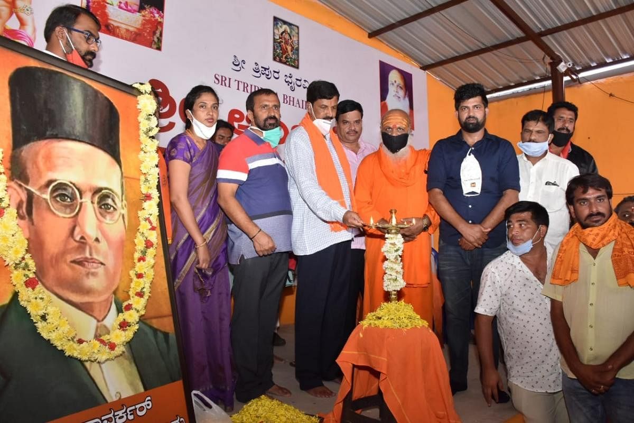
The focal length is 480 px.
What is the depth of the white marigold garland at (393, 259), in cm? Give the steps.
Endpoints: (392, 233), (394, 291)
Real size: about 28.8 cm
Size in the image = sqrt((394 - 392)^2 + (291 - 233)^2) = 58 px
Distance = focal length * real size / size in the image = 480 * 28.8 / 58 = 238.3 cm
